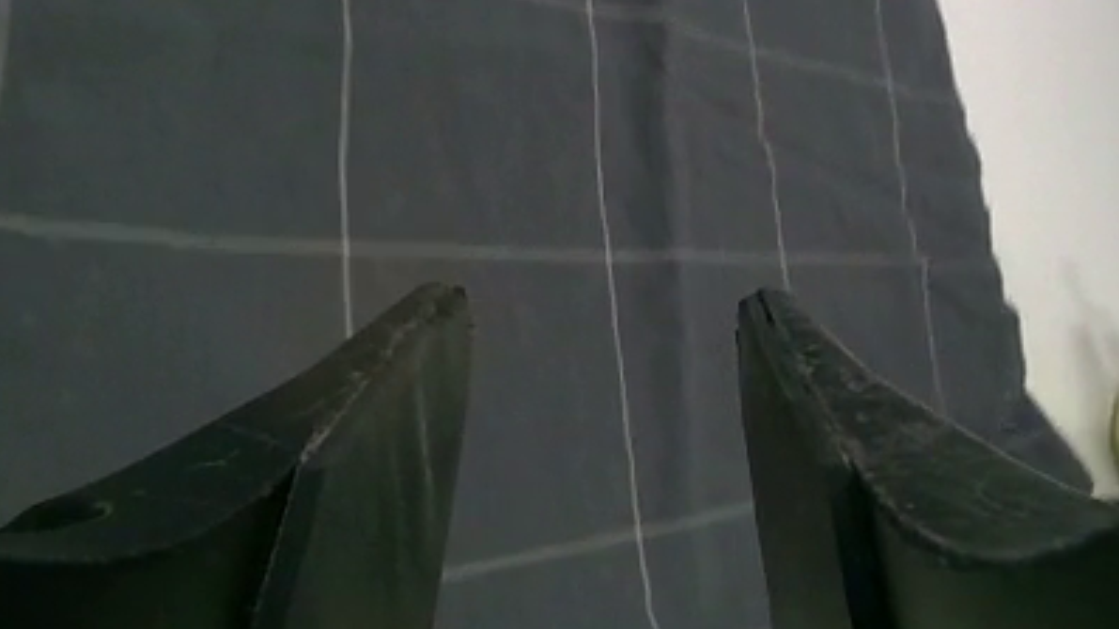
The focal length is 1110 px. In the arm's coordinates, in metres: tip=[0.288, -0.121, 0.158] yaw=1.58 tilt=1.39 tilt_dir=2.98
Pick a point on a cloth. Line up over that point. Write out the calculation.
Cloth: pixel (443, 55)
Going straight down, the gripper lands at: (167, 454)
Error right in the picture ~ 0.062 m
Error up in the picture ~ 0.129 m
Picture right, in the arm's axes = (cos(yaw), sin(yaw)) = (cos(1.58), sin(1.58)) = (-0.009, 1.000)
Picture up, in the arm's axes = (-sin(yaw), cos(yaw)) = (-1.000, -0.009)
Move = error right * picture right + error up * picture up = 0.062 * (-0.009, 1.000) + 0.129 * (-1.000, -0.009) = (-0.130, 0.061) m
Goal = tip + move = (0.288, -0.121) + (-0.130, 0.061) = (0.158, -0.060) m
Distance to move = sqrt((-0.130)**2 + 0.061**2) = 0.144 m
Lined up to begin with (within 0.02 m)? 0.144 >= 0.02, so no
